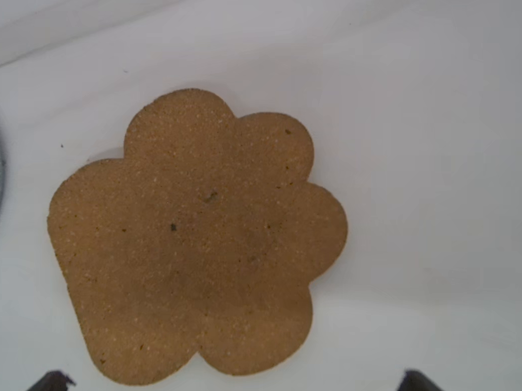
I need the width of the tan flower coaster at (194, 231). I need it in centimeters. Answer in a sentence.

The estimated width of the tan flower coaster at (194, 231) is 12 centimeters.

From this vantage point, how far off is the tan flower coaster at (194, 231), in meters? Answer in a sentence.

Looking through the camera, the tan flower coaster at (194, 231) is about 0.14 meters away.

